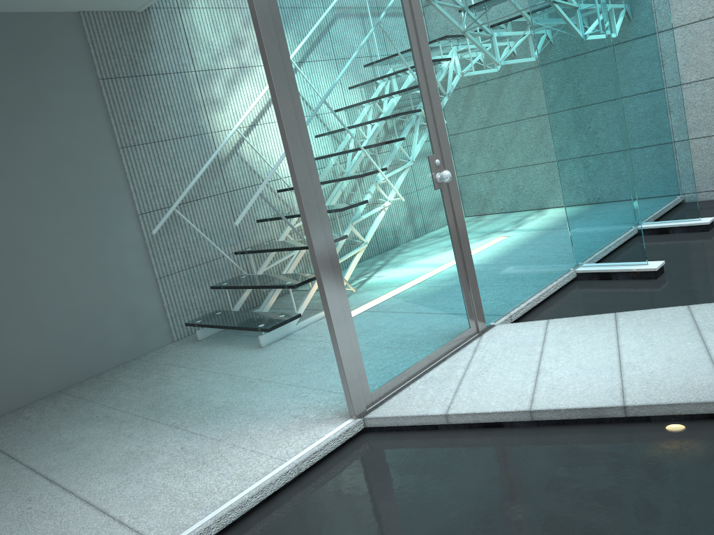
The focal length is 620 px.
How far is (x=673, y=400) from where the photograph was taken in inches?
69.7

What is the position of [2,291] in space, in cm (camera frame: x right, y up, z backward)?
(-181, -23, -316)

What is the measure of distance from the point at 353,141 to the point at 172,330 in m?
2.15

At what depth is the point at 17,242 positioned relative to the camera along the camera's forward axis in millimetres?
3224

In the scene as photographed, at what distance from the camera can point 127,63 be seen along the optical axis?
12.1 feet

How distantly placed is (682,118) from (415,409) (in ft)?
8.86

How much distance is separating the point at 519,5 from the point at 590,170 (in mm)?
910

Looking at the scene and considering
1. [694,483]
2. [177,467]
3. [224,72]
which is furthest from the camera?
[224,72]

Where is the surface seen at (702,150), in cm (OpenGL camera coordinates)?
(253, 70, -452)

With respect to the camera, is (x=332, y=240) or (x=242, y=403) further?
(x=242, y=403)

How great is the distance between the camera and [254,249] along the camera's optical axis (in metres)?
3.95

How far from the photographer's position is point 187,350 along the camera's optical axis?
3.55 m

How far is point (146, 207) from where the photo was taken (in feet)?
12.2

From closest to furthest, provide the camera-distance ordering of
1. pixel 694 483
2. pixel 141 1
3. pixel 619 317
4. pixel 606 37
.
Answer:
1. pixel 694 483
2. pixel 619 317
3. pixel 606 37
4. pixel 141 1

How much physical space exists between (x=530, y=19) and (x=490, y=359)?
1.82 meters

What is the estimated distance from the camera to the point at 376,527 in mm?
1607

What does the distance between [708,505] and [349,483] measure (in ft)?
3.08

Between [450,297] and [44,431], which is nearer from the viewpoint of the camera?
[450,297]

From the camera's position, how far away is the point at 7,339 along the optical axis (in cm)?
317

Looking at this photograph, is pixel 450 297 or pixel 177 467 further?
pixel 450 297

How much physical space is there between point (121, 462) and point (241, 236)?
2.15 meters

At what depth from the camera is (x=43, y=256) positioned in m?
3.31

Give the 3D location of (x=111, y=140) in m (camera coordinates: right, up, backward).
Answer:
(-1.43, 0.62, -3.61)
